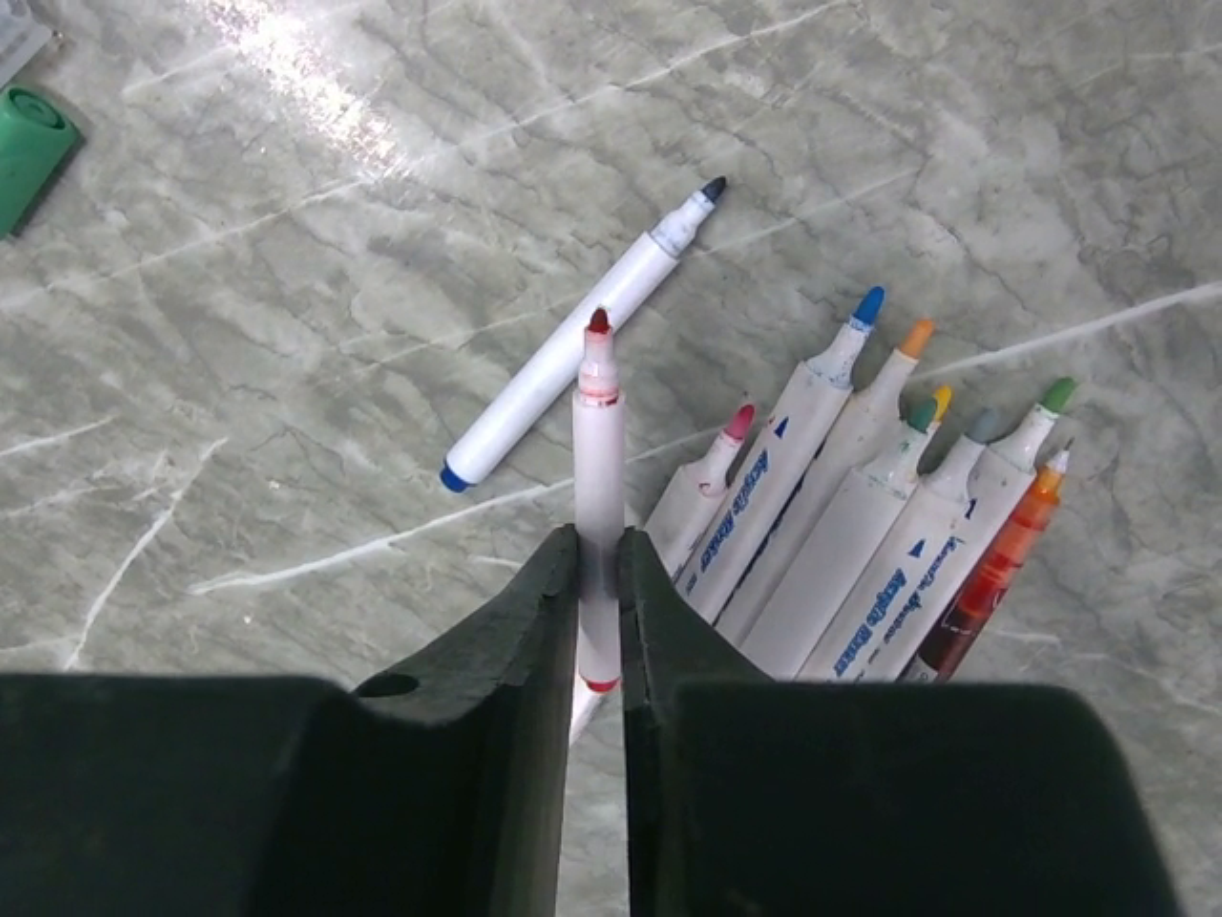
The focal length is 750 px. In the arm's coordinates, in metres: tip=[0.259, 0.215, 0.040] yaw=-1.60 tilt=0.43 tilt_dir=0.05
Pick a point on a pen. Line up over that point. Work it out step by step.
Pen: at (652, 258)
Spot straight below the gripper: (608, 479)
Offset right in the picture: about 0.009 m
Offset up in the picture: about 0.052 m
Picture right, in the arm's axes = (cos(yaw), sin(yaw)) = (cos(-1.60), sin(-1.60)) = (-0.029, -1.000)
Picture up, in the arm's axes = (-sin(yaw), cos(yaw)) = (1.000, -0.029)
Move = offset right * picture right + offset up * picture up = 0.009 * (-0.029, -1.000) + 0.052 * (1.000, -0.029) = (0.052, -0.011) m
Goal = tip + move = (0.259, 0.215) + (0.052, -0.011) = (0.311, 0.204) m
Length of the move = sqrt(0.052^2 + (-0.011)^2) = 0.053 m
Already lined up (within 0.02 m)? 0.053 >= 0.02, so no
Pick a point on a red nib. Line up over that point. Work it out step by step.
Red nib: at (739, 425)
Spot straight below the gripper: (608, 479)
Offset right in the picture: about 0.028 m
Offset up in the picture: about 0.018 m
Picture right, in the arm's axes = (cos(yaw), sin(yaw)) = (cos(-1.60), sin(-1.60)) = (-0.029, -1.000)
Picture up, in the arm's axes = (-sin(yaw), cos(yaw)) = (1.000, -0.029)
Move = offset right * picture right + offset up * picture up = 0.028 * (-0.029, -1.000) + 0.018 * (1.000, -0.029) = (0.017, -0.029) m
Goal = tip + move = (0.259, 0.215) + (0.017, -0.029) = (0.276, 0.186) m
Length of the move = sqrt(0.017^2 + (-0.029)^2) = 0.034 m
Already lined up (within 0.02 m)? 0.034 >= 0.02, so no
